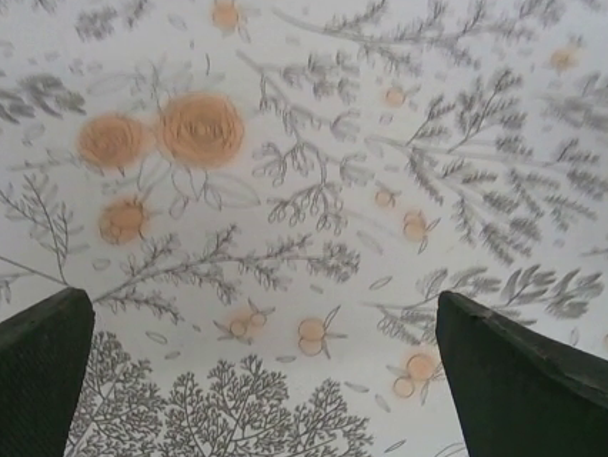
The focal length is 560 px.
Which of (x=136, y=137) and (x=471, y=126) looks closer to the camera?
(x=136, y=137)

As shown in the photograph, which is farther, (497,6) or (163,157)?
(497,6)

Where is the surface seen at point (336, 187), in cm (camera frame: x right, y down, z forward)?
(1.4, -1.9, 25.8)

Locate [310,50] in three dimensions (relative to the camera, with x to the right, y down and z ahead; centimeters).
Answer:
(0.3, -8.9, 28.1)

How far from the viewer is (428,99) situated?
0.28 metres

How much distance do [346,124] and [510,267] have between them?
3.91 inches

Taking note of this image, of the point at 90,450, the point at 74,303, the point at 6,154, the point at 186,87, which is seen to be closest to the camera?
the point at 74,303

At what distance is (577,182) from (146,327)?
21.4cm

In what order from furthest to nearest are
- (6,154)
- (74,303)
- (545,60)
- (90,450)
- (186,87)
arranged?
1. (545,60)
2. (186,87)
3. (6,154)
4. (90,450)
5. (74,303)

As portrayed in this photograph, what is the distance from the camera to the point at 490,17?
12.09 inches

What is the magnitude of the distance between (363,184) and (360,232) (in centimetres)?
2.3

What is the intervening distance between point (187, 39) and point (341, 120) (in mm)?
86

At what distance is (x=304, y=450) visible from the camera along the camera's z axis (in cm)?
21.8

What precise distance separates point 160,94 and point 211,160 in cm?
4.2

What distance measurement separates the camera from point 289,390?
22.4 centimetres

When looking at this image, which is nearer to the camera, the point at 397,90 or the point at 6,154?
the point at 6,154

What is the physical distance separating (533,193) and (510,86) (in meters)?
0.06

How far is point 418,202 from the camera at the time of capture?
263 mm

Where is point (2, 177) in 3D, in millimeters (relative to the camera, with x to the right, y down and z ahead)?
(-132, -22, 233)

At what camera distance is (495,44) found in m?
0.30

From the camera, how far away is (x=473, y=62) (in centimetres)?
29.5

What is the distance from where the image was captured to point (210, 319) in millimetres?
229

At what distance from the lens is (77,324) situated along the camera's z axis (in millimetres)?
135
